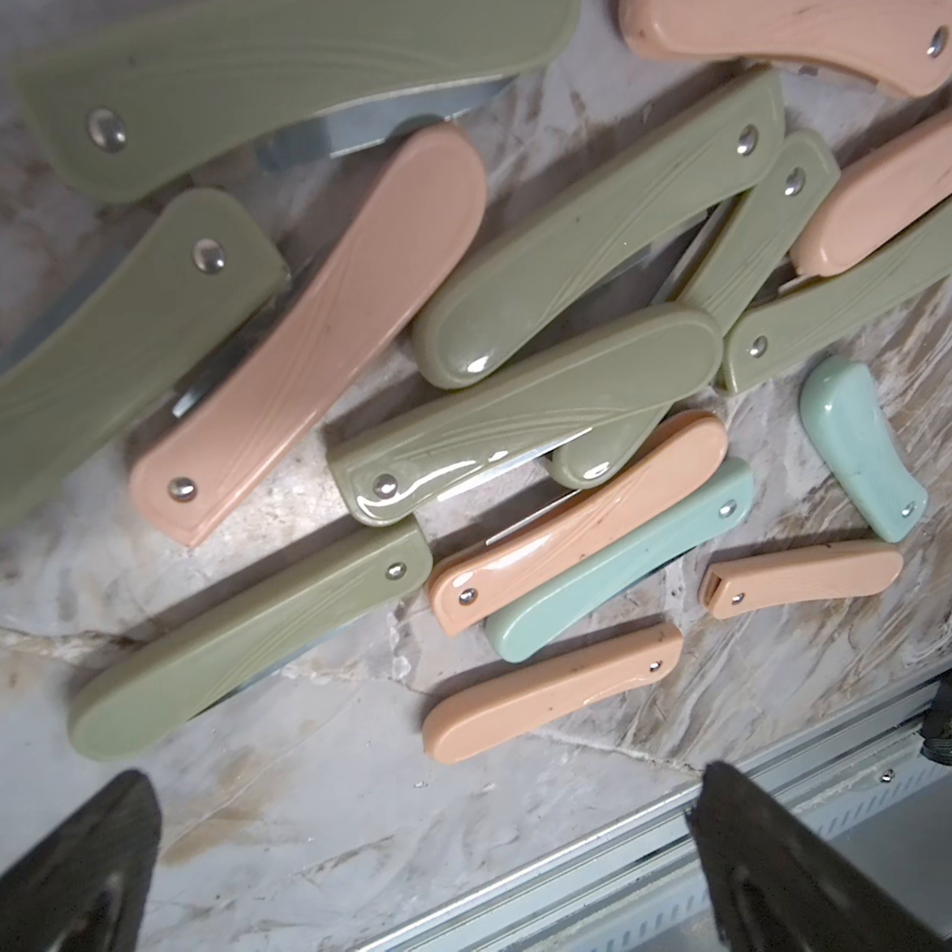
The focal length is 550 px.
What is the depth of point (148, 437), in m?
0.117
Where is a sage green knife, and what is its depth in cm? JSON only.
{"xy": [708, 155], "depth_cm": 12.2}
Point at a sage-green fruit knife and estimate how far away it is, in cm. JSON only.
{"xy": [243, 639], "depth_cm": 13.5}
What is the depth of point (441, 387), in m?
0.134
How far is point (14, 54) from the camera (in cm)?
8.7
